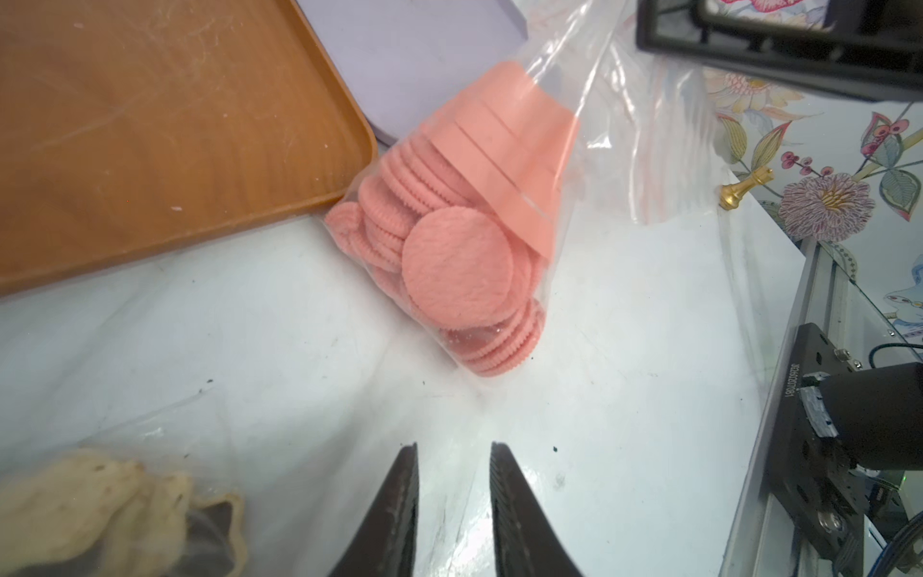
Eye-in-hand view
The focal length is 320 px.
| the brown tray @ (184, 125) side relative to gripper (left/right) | left |
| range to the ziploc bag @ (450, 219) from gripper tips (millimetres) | 72 |
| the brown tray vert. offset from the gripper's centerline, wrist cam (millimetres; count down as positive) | -81 |
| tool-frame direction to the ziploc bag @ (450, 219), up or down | up |
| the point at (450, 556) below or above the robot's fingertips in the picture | below |
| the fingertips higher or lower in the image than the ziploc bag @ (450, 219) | lower |
